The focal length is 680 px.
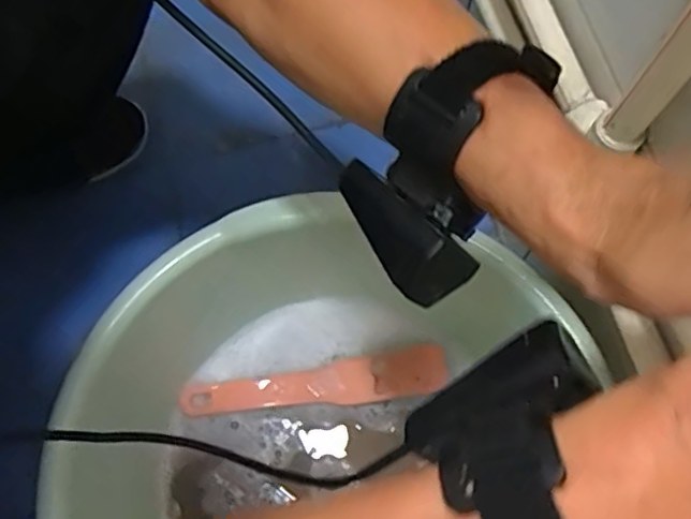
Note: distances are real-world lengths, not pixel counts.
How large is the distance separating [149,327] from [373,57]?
1.224ft

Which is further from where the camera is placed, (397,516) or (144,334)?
(144,334)

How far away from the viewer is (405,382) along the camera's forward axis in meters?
0.575

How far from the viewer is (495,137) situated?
0.776 feet

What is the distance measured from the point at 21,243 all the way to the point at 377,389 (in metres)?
0.359

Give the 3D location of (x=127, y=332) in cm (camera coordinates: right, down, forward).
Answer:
(-18.0, 6.1, 56.3)

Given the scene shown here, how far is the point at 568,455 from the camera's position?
19.2 cm

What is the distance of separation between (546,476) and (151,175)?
57.2cm

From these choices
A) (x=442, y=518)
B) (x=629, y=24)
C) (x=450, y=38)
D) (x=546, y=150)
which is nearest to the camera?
(x=442, y=518)

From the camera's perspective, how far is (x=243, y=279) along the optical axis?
0.601 meters

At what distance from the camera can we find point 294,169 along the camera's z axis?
27.44 inches

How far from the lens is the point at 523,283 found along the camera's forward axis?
48.9 cm

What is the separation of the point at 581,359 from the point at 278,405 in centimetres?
37.1

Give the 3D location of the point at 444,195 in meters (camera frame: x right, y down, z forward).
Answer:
(0.039, -0.025, 0.270)

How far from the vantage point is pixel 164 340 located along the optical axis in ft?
1.891

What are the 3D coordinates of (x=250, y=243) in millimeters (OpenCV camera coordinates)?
(-84, -14, 605)

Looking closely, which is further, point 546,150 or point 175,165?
point 175,165

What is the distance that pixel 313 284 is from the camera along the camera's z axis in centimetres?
61.2

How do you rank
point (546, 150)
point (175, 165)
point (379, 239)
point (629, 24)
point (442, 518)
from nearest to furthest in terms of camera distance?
point (442, 518) → point (546, 150) → point (379, 239) → point (629, 24) → point (175, 165)

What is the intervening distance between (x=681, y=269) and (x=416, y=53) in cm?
13.0

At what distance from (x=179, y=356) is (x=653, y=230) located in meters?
0.461

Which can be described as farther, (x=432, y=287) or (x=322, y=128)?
(x=322, y=128)

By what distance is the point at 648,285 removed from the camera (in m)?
0.191
